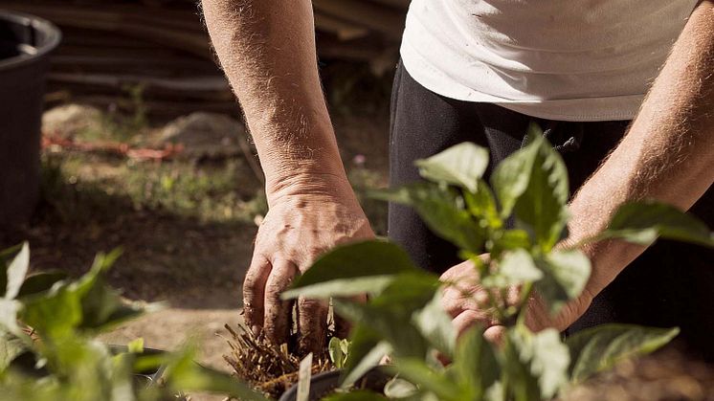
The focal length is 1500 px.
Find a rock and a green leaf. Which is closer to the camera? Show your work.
Rock: at (204, 135), depth ≈ 457.5 cm
Green leaf: at (354, 267), depth ≈ 116.9 cm
Depths: 116.9 < 457.5
Closer: green leaf
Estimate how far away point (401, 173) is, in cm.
212.9
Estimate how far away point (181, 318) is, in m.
3.423
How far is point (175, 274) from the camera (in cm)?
367.4
